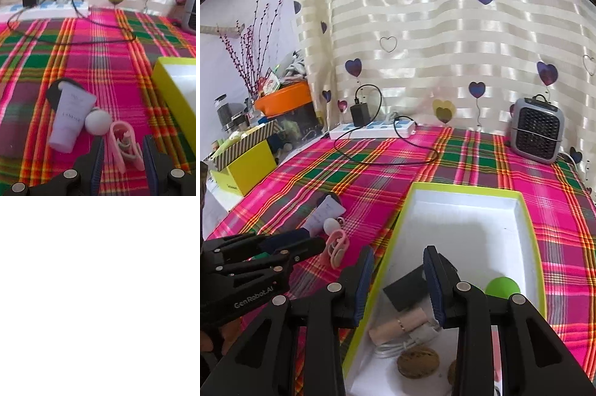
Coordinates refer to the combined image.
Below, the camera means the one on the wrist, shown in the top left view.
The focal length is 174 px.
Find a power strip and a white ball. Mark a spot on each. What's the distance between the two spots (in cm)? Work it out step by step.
Power strip: pixel (41, 13), depth: about 34.9 cm
White ball: pixel (98, 123), depth: about 15.5 cm
Gap across the image: about 28.1 cm
Depth gap = 34.9 - 15.5 = 19.4 cm
Distance = sqrt(gap across the image^2 + depth gap^2) = sqrt(28.1^2 + 19.4^2) = 34.1 cm
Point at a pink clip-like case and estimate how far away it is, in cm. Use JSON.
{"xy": [124, 147], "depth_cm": 15.0}
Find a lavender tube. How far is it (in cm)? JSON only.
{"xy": [71, 119], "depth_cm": 14.8}
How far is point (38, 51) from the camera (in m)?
0.254
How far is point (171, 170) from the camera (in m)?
0.079
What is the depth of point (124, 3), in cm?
46.6
